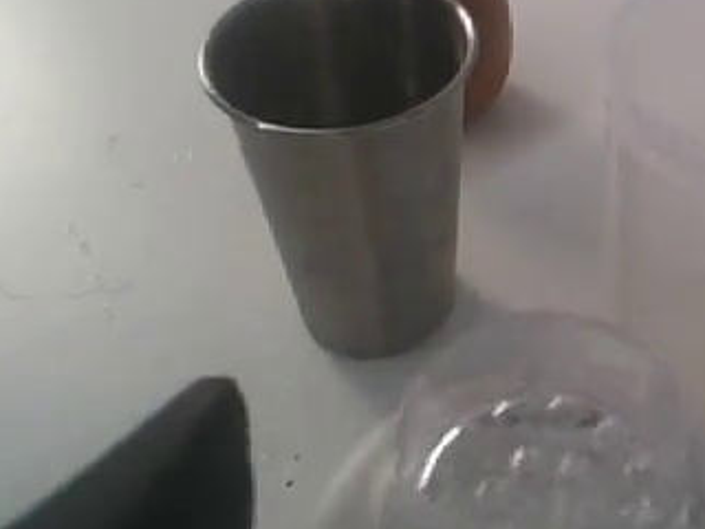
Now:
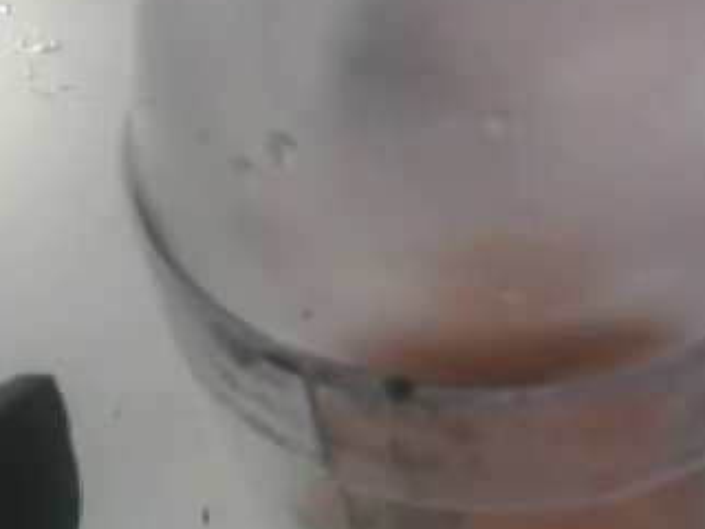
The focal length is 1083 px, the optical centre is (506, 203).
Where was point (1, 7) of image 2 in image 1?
[85, 244]
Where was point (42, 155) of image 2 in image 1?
[124, 405]
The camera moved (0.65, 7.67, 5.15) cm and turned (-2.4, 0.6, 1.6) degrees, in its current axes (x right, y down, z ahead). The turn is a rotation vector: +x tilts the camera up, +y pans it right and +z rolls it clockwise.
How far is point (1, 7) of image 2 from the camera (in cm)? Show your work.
In image 1: (85, 244)
Lens distortion: small
Without the rotation = (85, 244) rotated by (2.4, -0.6, -1.6) degrees = (73, 211)
Shift in y = 211 - 7 = 204 px
Pixels from centre = 211 - 203 = 8 px
Depth = (focal length × move down - pixels from centre × move ahead) / shift = (1083 × 7.67 - 8 × 5.15) / 204 = (8306.61 - 41.2) / 204 = 8265.41 / 204 = 40.5 cm
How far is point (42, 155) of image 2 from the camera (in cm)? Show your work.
In image 1: (124, 405)
Lens distortion: small
Without the rotation = (124, 405) rotated by (2.4, -0.6, -1.6) degrees = (119, 370)
Shift in y = 370 - 155 = 215 px
Pixels from centre = 370 - 203 = 167 px
Depth = (focal length × move down - pixels from centre × move ahead) / shift = (1083 × 7.67 - 167 × 5.15) / 215 = (8306.61 - 860.05) / 215 = 7446.56 / 215 = 34.6 cm
